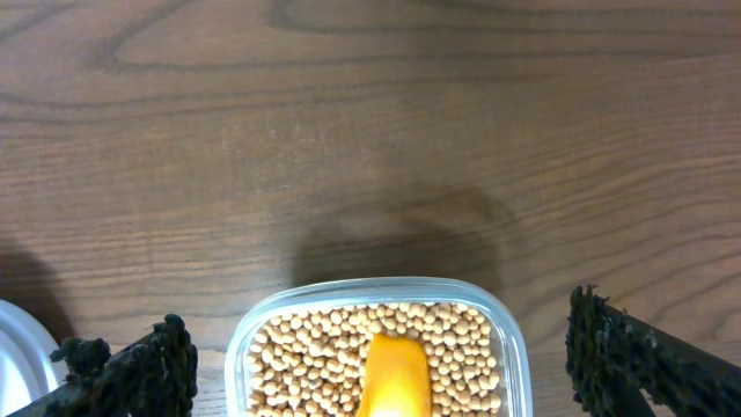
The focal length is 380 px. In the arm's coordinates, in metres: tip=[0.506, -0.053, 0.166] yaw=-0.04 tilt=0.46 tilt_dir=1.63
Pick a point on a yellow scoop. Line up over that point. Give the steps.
Yellow scoop: at (397, 375)
Where the gripper would land: (377, 277)
Gap right in the image ≈ 0.011 m
Gap up in the image ≈ -0.049 m
Image right, in the arm's axes = (cos(yaw), sin(yaw)) = (cos(-0.04), sin(-0.04)) = (0.999, -0.040)
Image up, in the arm's axes = (-sin(yaw), cos(yaw)) = (0.040, 0.999)
Move = gap right · image right + gap up · image up = 0.011 · (0.999, -0.040) + (-0.049) · (0.040, 0.999) = (0.009, -0.049) m
Goal = tip + move = (0.506, -0.053) + (0.009, -0.049) = (0.515, -0.102) m
Length of the move = √(0.009² + (-0.049)²) = 0.050 m
Already lined up (within 0.02 m)? 0.050 ≥ 0.02, so no
